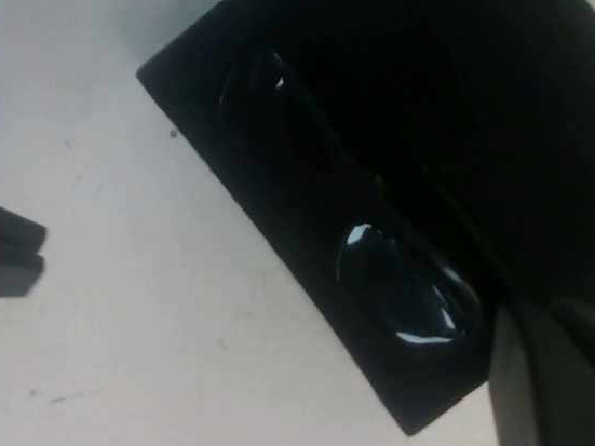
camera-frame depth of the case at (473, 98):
243 millimeters
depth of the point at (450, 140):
245 millimeters
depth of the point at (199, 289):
275 millimeters
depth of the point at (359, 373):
266 millimeters
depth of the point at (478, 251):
244 millimeters
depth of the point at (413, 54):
246 millimeters
